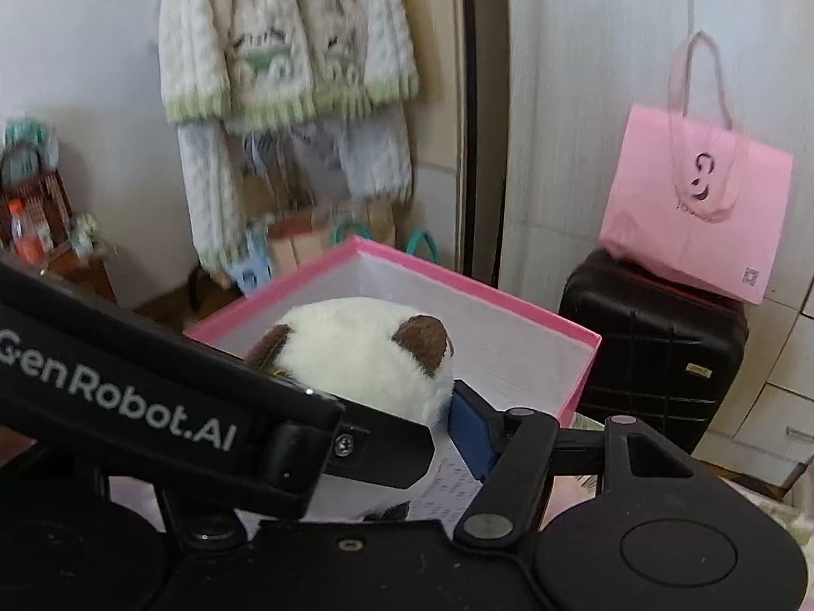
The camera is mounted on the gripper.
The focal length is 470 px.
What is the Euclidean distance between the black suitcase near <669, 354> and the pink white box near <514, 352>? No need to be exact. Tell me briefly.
It comes to 518mm.
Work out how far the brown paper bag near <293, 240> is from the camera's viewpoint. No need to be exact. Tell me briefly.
Around 1060mm.
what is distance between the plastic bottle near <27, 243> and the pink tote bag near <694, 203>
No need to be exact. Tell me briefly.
Looks like 1339mm.
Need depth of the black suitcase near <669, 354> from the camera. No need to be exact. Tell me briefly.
Somewhere near 616mm.
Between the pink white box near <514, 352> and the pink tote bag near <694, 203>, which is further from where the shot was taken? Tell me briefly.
The pink tote bag is more distant.
